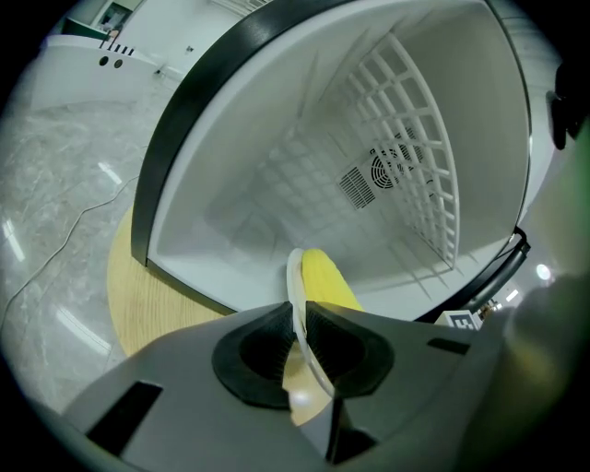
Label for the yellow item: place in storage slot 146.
how about the spot at (240, 188), is it farther than 60 cm from the camera
Reply YES or NO.
NO
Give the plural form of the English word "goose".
The plural is "geese".
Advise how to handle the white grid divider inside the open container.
Grip it by a firm edge and lift it out gently so the thin bars don't bend or snap.
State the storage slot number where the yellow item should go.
The yellow item should go in storage slot 146.
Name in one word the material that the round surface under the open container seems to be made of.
Wood
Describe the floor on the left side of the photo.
It is a shiny grey floor with a marble-like pattern.
From the viewpoint of this shot, is the round fan vent at pixel (387, 171) under 50 cm away? Reply YES or NO.
YES
